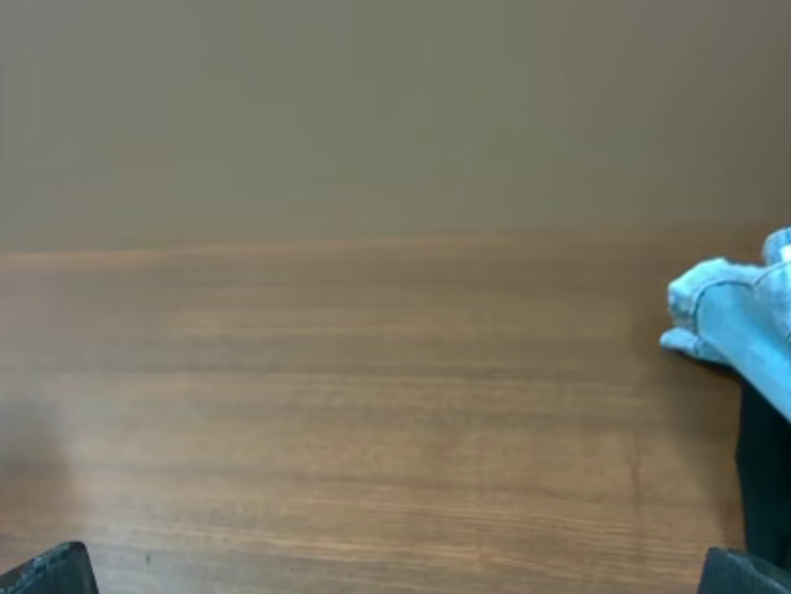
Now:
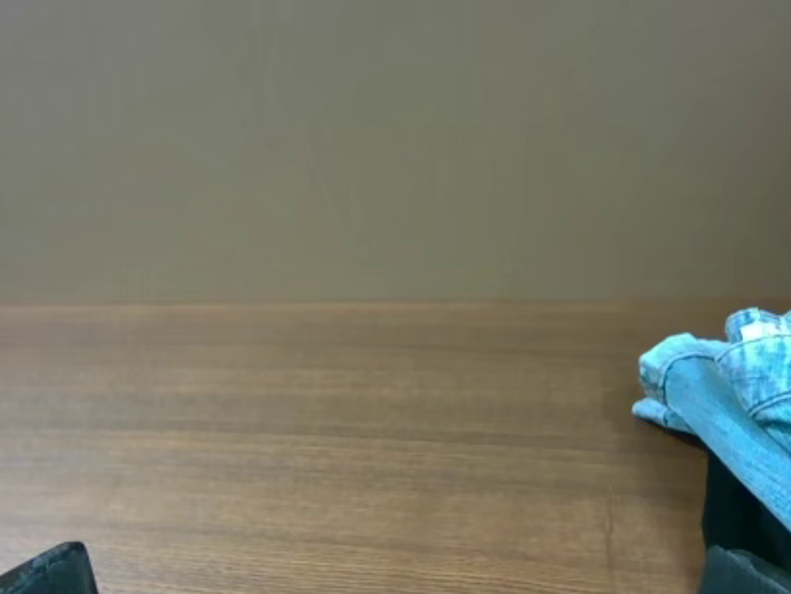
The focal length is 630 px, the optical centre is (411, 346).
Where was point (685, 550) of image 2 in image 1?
[716, 483]
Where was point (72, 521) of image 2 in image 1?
[87, 465]
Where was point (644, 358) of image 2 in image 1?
[674, 286]
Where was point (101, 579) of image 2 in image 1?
[117, 520]
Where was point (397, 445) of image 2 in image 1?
[414, 383]
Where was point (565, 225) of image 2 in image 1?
[588, 150]
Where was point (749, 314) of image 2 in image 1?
[790, 233]
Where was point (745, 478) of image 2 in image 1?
[784, 408]
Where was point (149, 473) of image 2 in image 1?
[163, 415]
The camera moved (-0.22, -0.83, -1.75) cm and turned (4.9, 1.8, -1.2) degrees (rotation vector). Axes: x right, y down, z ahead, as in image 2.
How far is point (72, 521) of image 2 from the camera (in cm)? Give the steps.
Same point in image 1: (87, 465)
Lens distortion: small
With the camera's turn undone = (87, 465) rotated by (-4.9, -1.8, 1.2) degrees = (52, 517)
Disparity in x = 52 - 72 = -20 px
Pixels from centre = 52 - 411 = -359 px
Depth = (focal length * move right - pixels from centre * move ahead) / disparity = (630 * (-0.22) - (-359) * (-1.75)) / (-20) = (-138.6 - 628.25) / (-20) = -766.85 / (-20) = 38.3 cm
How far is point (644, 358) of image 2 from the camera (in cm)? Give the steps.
Same point in image 1: (674, 286)
Lens distortion: small
With the camera's turn undone = (674, 286) rotated by (-4.9, -1.8, 1.2) degrees = (651, 346)
Disparity in y = 346 - 358 = -12 px
Pixels from centre = 346 - 346 = 0 px
Depth = (focal length * move down - pixels from centre * move ahead) / disparity = (630 * (-0.83) - 0 * (-1.75)) / (-12) = (-522.9 - 0) / (-12) = -522.9 / (-12) = 43.6 cm
